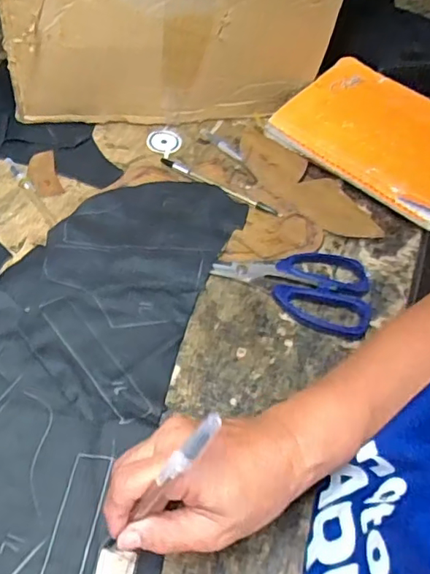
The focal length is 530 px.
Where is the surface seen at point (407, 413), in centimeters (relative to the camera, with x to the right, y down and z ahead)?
(10.2, 6.5, 32.8)

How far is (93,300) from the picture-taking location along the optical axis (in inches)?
18.05

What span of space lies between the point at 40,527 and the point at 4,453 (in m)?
0.06

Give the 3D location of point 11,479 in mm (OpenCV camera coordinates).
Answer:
(-144, 130, 374)

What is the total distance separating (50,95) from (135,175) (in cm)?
13.2

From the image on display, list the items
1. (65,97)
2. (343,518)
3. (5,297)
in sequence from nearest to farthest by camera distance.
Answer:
(343,518) → (5,297) → (65,97)

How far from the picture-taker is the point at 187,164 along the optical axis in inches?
22.54

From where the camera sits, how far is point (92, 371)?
42.4 centimetres

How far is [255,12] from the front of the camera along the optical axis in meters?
0.49

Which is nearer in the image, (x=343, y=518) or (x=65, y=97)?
(x=343, y=518)

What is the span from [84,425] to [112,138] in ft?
1.08

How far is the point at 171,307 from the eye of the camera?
1.523 feet

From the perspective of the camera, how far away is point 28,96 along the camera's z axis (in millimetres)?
531

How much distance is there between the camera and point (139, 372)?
0.43 meters

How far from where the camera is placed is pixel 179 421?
0.32 meters

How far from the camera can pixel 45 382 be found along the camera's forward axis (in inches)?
16.22

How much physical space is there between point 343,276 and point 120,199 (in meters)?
0.23

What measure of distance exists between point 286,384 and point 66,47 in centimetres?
36.9

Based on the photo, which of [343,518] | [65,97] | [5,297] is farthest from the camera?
[65,97]

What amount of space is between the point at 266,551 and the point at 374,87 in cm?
47.7

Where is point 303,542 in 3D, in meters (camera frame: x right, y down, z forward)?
(0.051, 0.158, 0.384)
